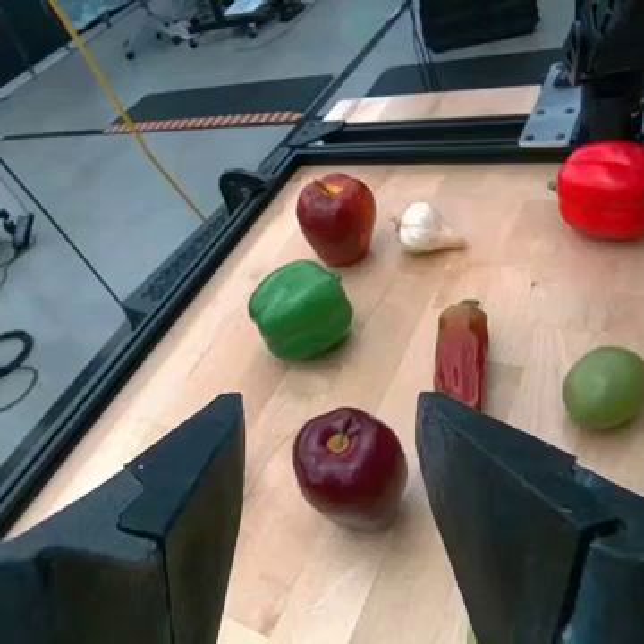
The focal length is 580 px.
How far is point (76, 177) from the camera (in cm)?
330.9
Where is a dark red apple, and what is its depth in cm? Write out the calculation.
Position in the image: (349, 458)
Opposite edges: (350, 408), (350, 528)
Span in pixels = 528 - 408 = 120 px
Real span: about 7.5 cm
Depth = focal length * real span / span in pixels = 580 * 7.5 / 120 = 36.2 cm
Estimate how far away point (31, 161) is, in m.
3.73
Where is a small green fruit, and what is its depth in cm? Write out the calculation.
Position in the image: (607, 383)
Opposite edges: (607, 347), (607, 428)
Span in pixels = 428 - 347 = 81 px
Real span: about 5.2 cm
Depth = focal length * real span / span in pixels = 580 * 5.2 / 81 = 37.2 cm
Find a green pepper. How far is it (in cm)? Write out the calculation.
Position in the image: (297, 305)
Opposite edges: (279, 268), (321, 351)
Span in pixels = sqrt((321 - 279)^2 + (351 - 268)^2) = 93 px
Real span: about 8.0 cm
Depth = focal length * real span / span in pixels = 580 * 8.0 / 93 = 49.9 cm
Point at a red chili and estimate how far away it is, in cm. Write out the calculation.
Position in the image: (460, 347)
Opposite edges: (437, 352), (486, 356)
Span in pixels = sqrt((486 - 437)^2 + (356 - 352)^2) = 49 px
Real span: about 3.5 cm
Depth = focal length * real span / span in pixels = 580 * 3.5 / 49 = 41.4 cm
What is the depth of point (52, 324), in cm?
229.3
